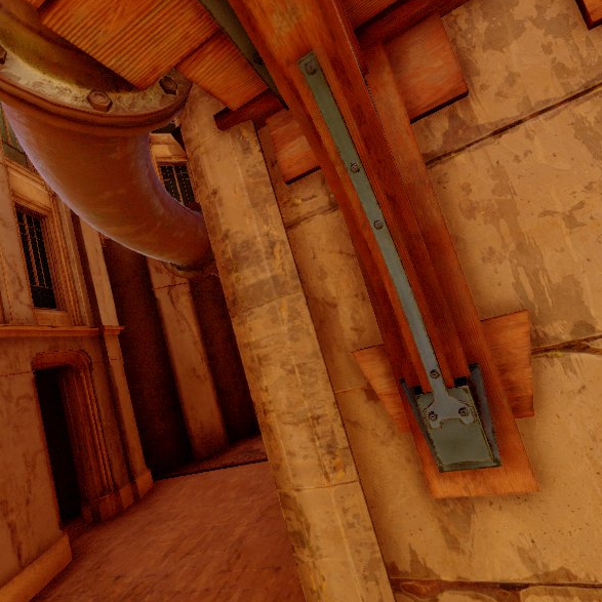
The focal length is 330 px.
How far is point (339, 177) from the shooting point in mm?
889

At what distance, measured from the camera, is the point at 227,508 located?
670 cm

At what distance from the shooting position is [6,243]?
7.13 meters

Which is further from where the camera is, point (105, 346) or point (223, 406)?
point (223, 406)

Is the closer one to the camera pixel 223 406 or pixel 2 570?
pixel 2 570

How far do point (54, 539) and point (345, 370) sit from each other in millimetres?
8147

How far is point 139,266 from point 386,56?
12029 millimetres

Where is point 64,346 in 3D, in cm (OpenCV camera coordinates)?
(-557, 106, 795)

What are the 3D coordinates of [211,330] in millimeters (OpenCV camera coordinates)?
(-3221, 1072, 12058)

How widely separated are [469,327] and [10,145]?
1181 cm

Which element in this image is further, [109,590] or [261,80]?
[109,590]

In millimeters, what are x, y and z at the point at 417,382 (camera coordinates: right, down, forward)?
(369, 254, 1028)

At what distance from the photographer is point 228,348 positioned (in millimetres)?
12153

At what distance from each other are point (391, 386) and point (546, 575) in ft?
2.32

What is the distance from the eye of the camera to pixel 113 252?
1134 cm

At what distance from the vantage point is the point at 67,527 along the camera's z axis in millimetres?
7914

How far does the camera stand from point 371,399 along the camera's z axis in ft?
4.01

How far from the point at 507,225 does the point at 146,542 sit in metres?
7.97

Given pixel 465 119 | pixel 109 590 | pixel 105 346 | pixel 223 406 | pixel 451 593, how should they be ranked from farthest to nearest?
pixel 223 406 > pixel 105 346 > pixel 109 590 > pixel 451 593 > pixel 465 119

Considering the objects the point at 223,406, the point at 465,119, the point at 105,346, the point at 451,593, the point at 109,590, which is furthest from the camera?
the point at 223,406

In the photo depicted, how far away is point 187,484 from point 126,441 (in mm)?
1995

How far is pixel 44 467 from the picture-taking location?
6596 mm

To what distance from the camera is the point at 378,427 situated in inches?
47.8
